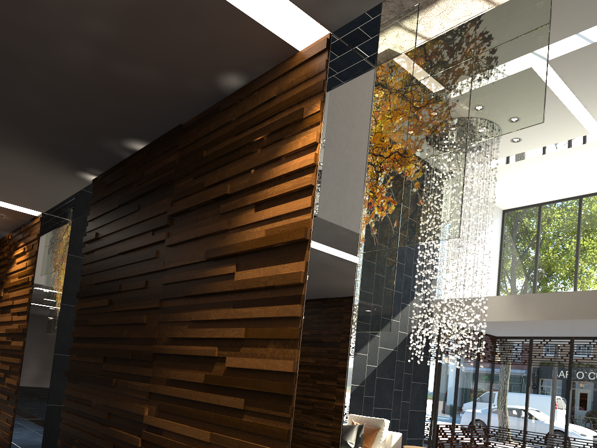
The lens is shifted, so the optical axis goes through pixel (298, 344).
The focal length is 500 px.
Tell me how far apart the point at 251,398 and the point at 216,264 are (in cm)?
79

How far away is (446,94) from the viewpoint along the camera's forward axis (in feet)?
10.5

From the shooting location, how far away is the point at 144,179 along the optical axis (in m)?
3.47

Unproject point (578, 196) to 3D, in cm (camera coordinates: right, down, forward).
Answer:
(617, -327, 1107)

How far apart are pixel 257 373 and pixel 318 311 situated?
0.40 meters

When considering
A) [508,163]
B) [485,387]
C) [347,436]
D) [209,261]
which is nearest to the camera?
[209,261]

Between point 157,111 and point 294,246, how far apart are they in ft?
5.02

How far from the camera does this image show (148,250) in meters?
3.30

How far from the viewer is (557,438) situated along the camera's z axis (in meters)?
10.8

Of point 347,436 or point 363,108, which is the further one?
point 347,436

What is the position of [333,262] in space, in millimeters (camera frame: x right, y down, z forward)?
(153, -365, 2219)

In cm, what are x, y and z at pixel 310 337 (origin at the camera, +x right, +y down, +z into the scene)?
(5, -3, 213)

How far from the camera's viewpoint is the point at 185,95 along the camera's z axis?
2.82 m

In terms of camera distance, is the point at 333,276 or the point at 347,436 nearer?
the point at 333,276

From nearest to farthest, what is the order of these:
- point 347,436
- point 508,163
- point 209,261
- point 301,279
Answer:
1. point 301,279
2. point 209,261
3. point 347,436
4. point 508,163

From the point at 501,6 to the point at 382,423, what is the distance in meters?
5.08

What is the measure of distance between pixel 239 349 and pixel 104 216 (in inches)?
89.6

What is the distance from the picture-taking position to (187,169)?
2975mm

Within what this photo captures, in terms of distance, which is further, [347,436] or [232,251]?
[347,436]

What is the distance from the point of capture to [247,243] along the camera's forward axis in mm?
2405

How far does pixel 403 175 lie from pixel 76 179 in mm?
2790

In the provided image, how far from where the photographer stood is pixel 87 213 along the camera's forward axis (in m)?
5.27

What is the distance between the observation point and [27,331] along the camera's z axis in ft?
17.5
